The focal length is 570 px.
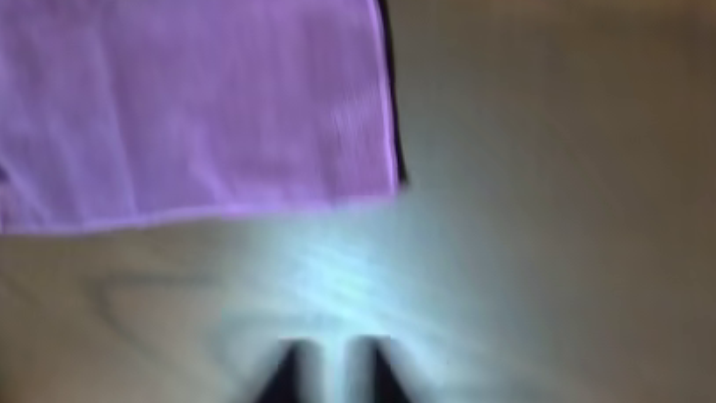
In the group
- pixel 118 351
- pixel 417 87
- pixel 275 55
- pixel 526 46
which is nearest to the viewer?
pixel 526 46

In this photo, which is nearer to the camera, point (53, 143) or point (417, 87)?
point (417, 87)

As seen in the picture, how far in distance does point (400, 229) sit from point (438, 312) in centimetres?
4.7

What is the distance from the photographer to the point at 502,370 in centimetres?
29.5

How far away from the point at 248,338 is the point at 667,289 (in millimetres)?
224

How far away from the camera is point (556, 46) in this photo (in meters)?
0.25

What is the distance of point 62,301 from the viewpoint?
0.40 m

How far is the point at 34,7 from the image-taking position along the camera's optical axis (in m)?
0.35

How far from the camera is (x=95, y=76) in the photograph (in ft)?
1.12

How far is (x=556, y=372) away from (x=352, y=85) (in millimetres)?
172

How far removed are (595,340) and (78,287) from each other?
1.063 ft

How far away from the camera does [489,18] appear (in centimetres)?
25.9

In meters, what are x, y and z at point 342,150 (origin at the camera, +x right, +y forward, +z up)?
(-0.009, 0.295, 0.027)

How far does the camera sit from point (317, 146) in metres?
0.30

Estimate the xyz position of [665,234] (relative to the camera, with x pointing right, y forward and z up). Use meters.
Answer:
(0.134, 0.256, -0.014)

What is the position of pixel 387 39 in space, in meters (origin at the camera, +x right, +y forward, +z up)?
(0.014, 0.277, 0.079)

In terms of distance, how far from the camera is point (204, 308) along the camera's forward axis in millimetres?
352

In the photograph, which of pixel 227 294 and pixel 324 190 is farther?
pixel 227 294

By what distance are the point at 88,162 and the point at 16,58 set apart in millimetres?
87

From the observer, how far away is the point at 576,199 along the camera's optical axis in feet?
0.87

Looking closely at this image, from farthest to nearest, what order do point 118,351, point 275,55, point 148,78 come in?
point 118,351
point 148,78
point 275,55

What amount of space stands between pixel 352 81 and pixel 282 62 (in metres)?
0.04
